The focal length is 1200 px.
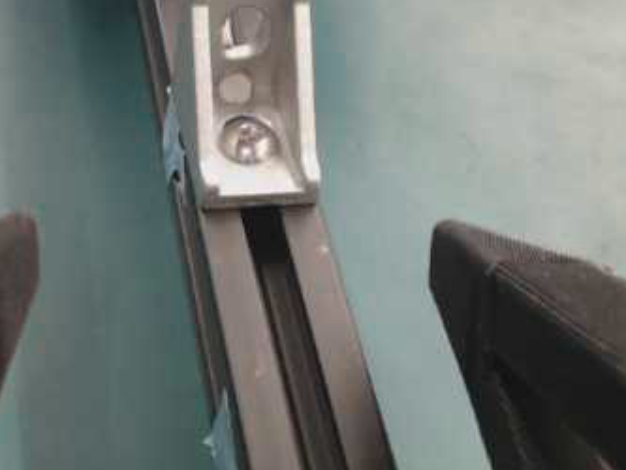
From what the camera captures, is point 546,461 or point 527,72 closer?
point 546,461

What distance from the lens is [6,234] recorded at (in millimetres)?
148

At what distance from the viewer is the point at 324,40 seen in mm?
275

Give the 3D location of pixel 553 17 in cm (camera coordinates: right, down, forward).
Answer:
(5.8, -5.3, 29.5)

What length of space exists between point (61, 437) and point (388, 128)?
103 millimetres

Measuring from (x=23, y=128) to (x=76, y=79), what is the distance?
19 mm

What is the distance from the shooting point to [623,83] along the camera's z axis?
0.282m

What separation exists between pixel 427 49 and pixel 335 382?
0.133 metres

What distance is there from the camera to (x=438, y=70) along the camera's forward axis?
274 millimetres

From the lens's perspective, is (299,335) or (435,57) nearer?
(299,335)

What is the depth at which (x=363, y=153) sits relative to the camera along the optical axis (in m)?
0.251

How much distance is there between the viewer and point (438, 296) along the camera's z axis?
0.168m

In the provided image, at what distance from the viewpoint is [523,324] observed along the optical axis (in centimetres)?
13.3

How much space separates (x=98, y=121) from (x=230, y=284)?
8.4 centimetres

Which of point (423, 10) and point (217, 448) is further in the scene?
point (423, 10)

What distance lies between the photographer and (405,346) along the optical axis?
21.9 centimetres

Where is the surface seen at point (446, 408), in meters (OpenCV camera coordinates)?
(0.023, 0.030, 0.211)

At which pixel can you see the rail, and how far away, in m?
[284,354], 0.170 m
